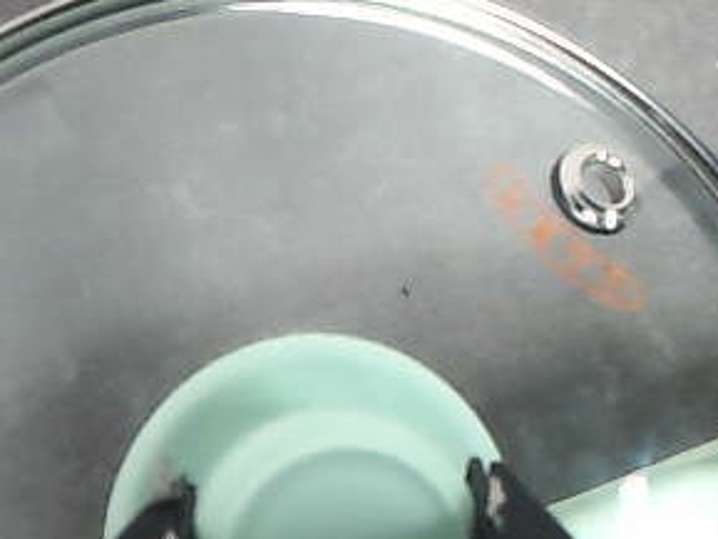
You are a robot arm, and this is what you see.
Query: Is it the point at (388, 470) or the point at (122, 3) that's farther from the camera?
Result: The point at (122, 3) is further.
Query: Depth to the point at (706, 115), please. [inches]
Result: It's 17.3 inches away.
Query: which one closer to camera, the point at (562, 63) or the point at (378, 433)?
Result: Going with the point at (378, 433).
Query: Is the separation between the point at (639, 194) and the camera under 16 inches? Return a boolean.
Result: True
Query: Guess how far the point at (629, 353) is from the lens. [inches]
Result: It's about 15.3 inches away.
